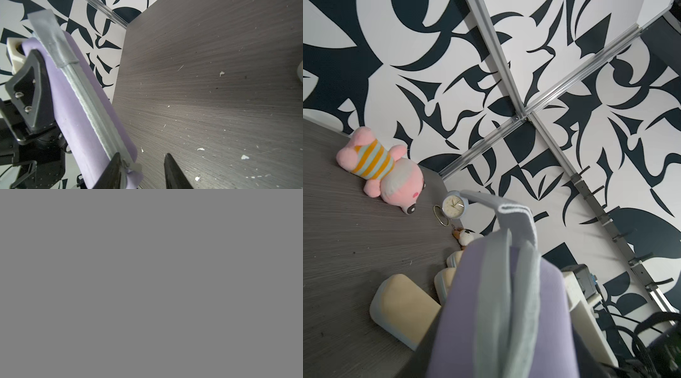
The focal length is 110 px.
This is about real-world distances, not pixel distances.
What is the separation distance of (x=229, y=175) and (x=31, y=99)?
1.086ft

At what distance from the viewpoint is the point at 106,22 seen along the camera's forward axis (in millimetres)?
639

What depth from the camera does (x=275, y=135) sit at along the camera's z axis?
0.185 meters

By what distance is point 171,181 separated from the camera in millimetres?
69

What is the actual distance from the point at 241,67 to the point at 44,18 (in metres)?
0.312

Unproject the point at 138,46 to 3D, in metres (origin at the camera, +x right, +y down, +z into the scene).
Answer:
(-0.069, -0.225, 0.553)

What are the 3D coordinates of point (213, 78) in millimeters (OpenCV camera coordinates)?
(147, -36, 268)

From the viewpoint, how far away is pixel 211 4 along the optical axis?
1.018 ft

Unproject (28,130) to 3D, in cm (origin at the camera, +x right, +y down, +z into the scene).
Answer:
(-14.8, 4.0, 12.3)

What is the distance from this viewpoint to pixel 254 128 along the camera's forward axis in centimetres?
20.2

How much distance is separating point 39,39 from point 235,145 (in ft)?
1.033

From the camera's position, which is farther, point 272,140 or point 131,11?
point 131,11

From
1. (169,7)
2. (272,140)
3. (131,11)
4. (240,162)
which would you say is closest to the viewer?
(272,140)

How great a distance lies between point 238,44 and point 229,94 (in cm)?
10.2

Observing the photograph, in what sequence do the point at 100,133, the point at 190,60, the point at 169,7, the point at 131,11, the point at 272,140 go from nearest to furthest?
the point at 100,133 < the point at 272,140 < the point at 190,60 < the point at 169,7 < the point at 131,11

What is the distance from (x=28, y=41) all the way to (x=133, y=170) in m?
0.146

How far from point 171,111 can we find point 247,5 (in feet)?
0.934

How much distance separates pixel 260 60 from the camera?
0.216 meters

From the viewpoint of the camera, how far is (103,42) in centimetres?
63.3

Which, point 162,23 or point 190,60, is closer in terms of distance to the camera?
point 190,60

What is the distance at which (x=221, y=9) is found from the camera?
0.288 m

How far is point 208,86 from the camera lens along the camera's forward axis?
0.893ft
